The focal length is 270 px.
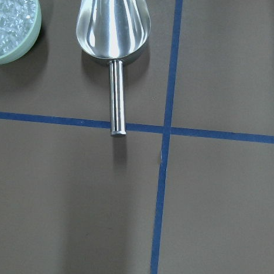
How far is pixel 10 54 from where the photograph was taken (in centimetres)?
33.4

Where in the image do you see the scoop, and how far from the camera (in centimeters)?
(113,24), 36.3 centimeters

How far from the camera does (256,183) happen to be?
0.355 meters

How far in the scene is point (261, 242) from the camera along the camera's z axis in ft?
1.139

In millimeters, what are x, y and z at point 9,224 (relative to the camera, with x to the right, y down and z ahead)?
(-175, 120, 366)

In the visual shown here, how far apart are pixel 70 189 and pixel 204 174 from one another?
0.592 feet

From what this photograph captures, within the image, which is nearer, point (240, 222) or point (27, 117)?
point (240, 222)

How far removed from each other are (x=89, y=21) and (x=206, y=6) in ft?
0.541

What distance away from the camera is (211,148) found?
362mm

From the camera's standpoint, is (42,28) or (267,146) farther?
(42,28)

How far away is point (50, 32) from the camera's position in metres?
0.391

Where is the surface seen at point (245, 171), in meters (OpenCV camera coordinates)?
(0.140, 0.045, 0.357)

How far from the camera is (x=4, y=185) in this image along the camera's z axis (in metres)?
0.372

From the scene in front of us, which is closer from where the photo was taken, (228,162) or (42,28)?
(228,162)

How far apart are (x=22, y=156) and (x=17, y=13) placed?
0.641ft

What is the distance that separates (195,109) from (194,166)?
0.248 feet

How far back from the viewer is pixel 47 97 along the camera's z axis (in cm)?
38.2

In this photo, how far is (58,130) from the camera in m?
0.376
